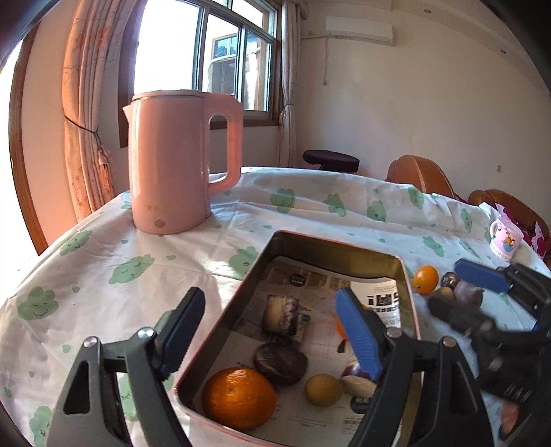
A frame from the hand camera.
Quick one: point column 319, row 194 nearer the lens than point column 240, row 402?
Answer: no
Give me the direct distance from point column 392, row 140 to point column 240, row 402. I need it in meters. Answer in a sentence.
Answer: The distance from point column 392, row 140 to point column 240, row 402 is 2.59 metres.
Which one is more in the foreground, point column 126, row 207 or point column 368, row 159? Answer in a sentence.
Answer: Checking point column 126, row 207 against point column 368, row 159, the one with less depth is point column 126, row 207.
What's the camera's distance to point column 392, row 140? I need it in meters. Answer in a sentence.
Answer: Measured from the camera, point column 392, row 140 is 1.92 metres away.
please estimate depth for point column 385, row 169
I need it in meters. Answer in a sentence.
Answer: By my estimate, point column 385, row 169 is 2.10 metres from the camera.
What is the distance between point column 368, row 159 and point column 340, row 82, measured point to point? I need it in meters. Answer in a sentence.
Answer: The actual distance between point column 368, row 159 and point column 340, row 82 is close to 0.99 metres.
